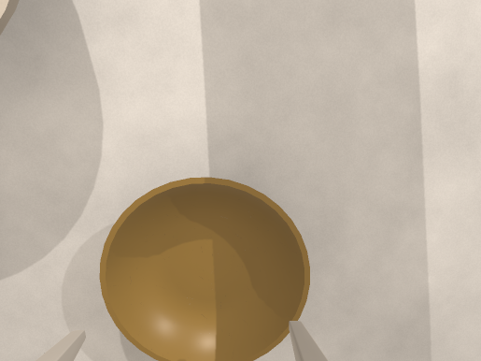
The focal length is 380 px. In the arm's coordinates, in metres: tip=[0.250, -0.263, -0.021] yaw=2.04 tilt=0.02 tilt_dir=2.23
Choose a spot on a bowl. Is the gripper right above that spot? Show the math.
Bowl: at (205, 274)
Where the gripper would land: (198, 271)
Gap right in the image ~ 0.002 m
Gap up in the image ~ -0.002 m
Image right, in the arm's axes = (cos(yaw), sin(yaw)) = (cos(2.04), sin(2.04)) = (-0.452, 0.892)
Image up, in the arm's axes = (-sin(yaw), cos(yaw)) = (-0.892, -0.452)
Move = gap right * image right + gap up * image up = 0.002 * (-0.452, 0.892) + (-0.002) * (-0.892, -0.452) = (0.001, 0.003) m
New position = tip + move = (0.250, -0.263) + (0.001, 0.003) = (0.251, -0.260) m
Distance to move = sqrt(0.001**2 + 0.003**2) = 0.003 m
Lined up (within 0.02 m)? 0.003 < 0.02, so yes
